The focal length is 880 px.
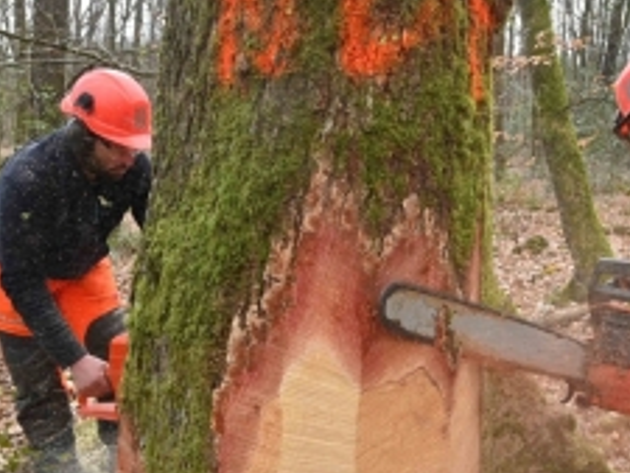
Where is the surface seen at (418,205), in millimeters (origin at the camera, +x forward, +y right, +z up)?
(1726, 206, 60)

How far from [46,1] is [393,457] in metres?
8.12

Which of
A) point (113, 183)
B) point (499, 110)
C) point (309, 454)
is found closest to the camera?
point (309, 454)

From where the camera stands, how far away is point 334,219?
167 cm

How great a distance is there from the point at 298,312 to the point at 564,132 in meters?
4.26

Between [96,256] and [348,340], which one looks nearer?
[348,340]

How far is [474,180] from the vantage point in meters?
1.84

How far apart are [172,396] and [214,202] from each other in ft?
1.28

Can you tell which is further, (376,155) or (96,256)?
(96,256)

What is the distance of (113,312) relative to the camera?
3.78m

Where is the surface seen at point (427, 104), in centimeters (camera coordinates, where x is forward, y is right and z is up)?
(171, 22, 25)

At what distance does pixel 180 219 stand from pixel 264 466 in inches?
20.5

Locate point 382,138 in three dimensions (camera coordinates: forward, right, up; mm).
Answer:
(1678, 131, 184)

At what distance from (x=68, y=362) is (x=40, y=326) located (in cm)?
17

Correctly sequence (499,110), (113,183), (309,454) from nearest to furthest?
(309,454)
(113,183)
(499,110)

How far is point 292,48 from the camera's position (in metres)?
1.68

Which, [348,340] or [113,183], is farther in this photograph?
[113,183]

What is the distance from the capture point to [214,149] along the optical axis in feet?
5.84

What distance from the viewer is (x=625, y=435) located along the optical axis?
15.1 ft

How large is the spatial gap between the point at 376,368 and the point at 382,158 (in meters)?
0.40

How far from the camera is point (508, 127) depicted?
43.9 feet

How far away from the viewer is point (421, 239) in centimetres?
174

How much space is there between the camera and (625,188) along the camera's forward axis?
12403 mm
